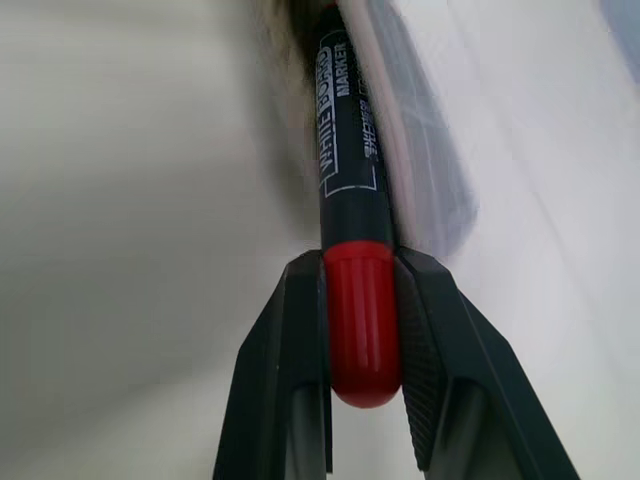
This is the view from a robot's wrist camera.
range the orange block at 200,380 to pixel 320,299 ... orange block not found
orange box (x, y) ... orange box not visible
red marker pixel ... 354,229
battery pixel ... battery not found
